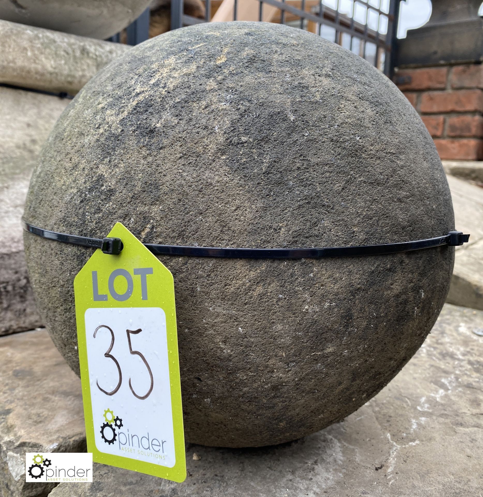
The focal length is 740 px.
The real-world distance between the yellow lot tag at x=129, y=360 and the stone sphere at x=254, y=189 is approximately 128 mm.
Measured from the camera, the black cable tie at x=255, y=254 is 432 mm away.
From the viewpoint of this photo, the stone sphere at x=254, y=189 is 436 mm away.
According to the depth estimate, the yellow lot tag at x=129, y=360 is 446 mm from the camera.
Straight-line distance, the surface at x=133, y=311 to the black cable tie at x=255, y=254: 80 mm.
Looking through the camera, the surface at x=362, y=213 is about 450 mm away.
